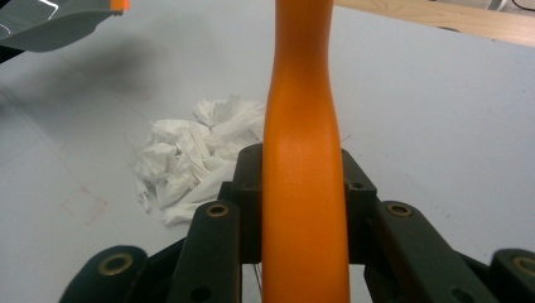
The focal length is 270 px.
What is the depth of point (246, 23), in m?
0.403
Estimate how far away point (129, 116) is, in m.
0.316
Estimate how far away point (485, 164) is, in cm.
21.3
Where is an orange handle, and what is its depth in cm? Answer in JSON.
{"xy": [305, 277], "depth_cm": 6.6}
